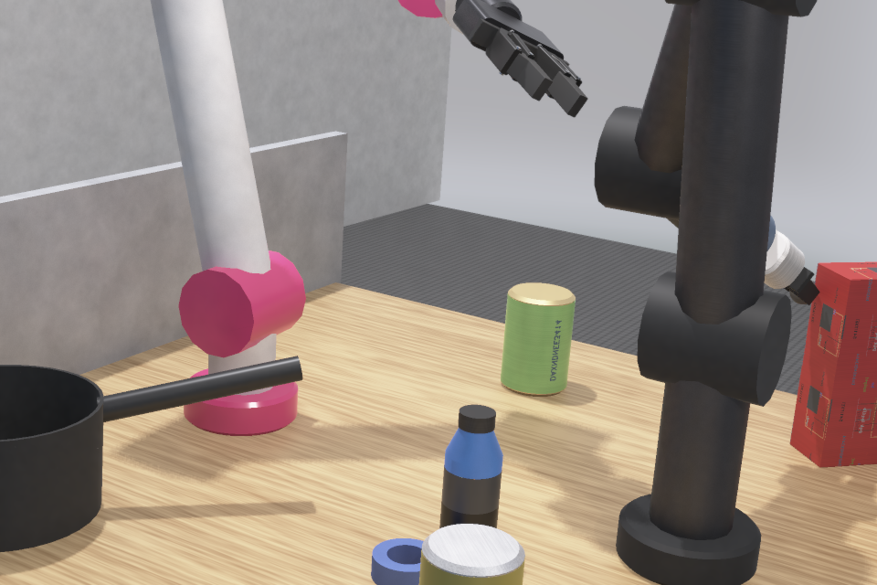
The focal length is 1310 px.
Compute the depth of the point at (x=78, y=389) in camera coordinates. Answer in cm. 114.5 cm
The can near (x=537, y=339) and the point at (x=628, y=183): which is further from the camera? the can near (x=537, y=339)
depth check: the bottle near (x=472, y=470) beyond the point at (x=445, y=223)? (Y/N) N
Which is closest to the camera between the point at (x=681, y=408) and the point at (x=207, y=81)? the point at (x=681, y=408)
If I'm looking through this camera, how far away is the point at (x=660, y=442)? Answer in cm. 106.0 cm
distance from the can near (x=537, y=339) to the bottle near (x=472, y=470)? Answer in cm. 38.1 cm
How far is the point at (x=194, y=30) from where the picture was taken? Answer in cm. 121.4 cm
